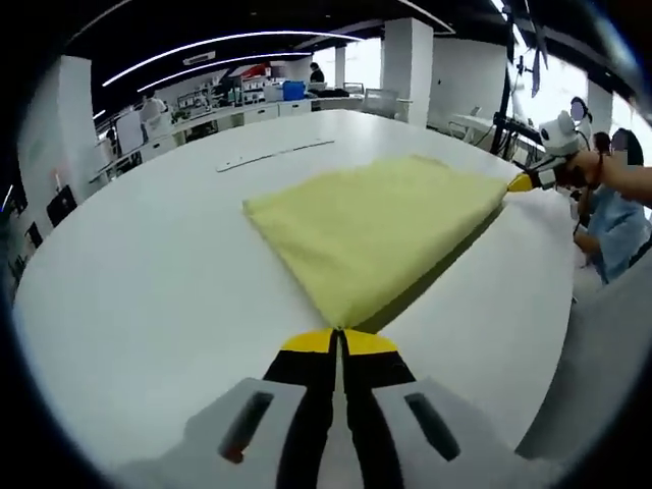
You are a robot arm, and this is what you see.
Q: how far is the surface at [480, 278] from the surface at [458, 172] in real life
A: 260mm
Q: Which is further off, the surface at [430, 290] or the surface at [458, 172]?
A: the surface at [458, 172]
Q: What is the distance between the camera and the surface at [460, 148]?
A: 525mm
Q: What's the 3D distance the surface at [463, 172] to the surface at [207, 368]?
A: 467mm
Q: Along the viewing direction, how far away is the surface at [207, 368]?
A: 111mm
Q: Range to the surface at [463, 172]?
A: 349mm
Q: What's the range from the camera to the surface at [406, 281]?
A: 162mm
